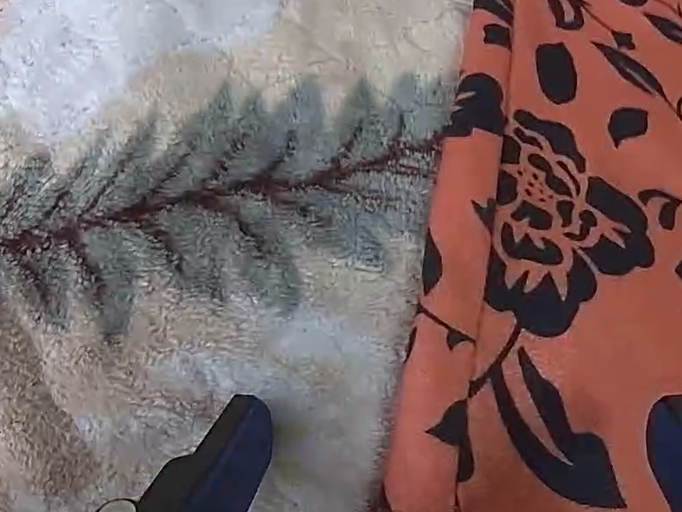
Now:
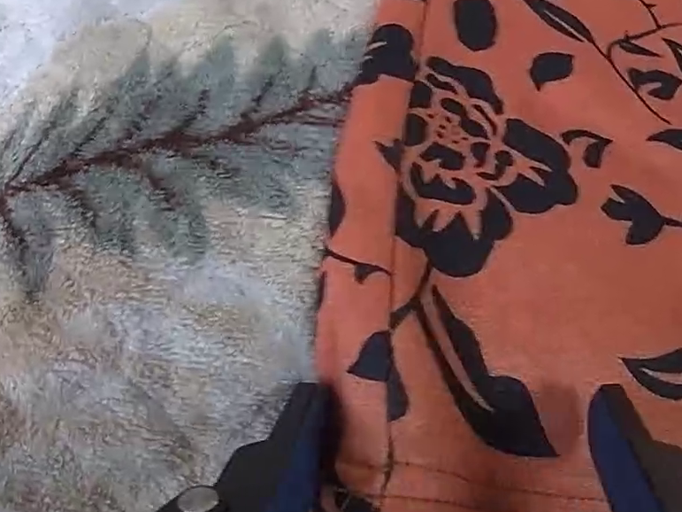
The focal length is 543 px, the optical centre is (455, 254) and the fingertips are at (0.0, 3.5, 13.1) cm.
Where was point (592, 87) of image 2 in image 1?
[664, 144]
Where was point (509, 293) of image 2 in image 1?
[591, 353]
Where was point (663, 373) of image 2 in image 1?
out of view
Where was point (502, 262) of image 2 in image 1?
[586, 323]
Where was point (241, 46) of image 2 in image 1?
[327, 85]
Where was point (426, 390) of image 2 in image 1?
[494, 453]
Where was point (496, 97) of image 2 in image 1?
[579, 154]
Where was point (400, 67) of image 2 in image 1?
[490, 121]
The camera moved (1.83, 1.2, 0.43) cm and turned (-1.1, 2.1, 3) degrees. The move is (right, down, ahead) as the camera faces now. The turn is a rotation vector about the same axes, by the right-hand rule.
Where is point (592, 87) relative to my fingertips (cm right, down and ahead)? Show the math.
Match in image 1: (664, 144)
Lens distortion: too large to triangulate
Depth by eye: about 17.9 cm
Right of the camera: about 4.8 cm
Down from the camera: about -5.8 cm
Offset = (right, down, depth) - fingertips = (4.8, -5.8, 17.9) - (0.0, 3.5, 13.1) = (4.8, -9.3, 4.8) cm
If I closed now, would that point be between the fingertips? no
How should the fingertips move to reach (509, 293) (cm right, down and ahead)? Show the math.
Match in image 1: (591, 353)
Lens distortion: small
Without the rotation = (591, 353) rotated by (1.1, -2.1, -3) degrees = (574, 335)
Parallax in x = 574 - 509 = 65 px
Pixels from centre = 574 - 455 = 119 px
Depth = (focal length * move right - pixels from centre * move ahead) / parallax = (543 * 1.83 - 119 * 0.43) / 65 = (993.69 - 51.17) / 65 = 942.52 / 65 = 14.5 cm
Right of the camera = (x - centre x) * depth / focal length = (509 - 455) * 14.5 / 543 = 1.4 cm
Down from the camera = (y - centre y) * depth / focal length = (293 - 254) * 14.5 / 543 = 1.0 cm
Offset = (right, down, depth) - fingertips = (1.4, 1.0, 14.5) - (0.0, 3.5, 13.1) = (1.4, -2.5, 1.4) cm
If I closed now, would that point be between the fingertips? no
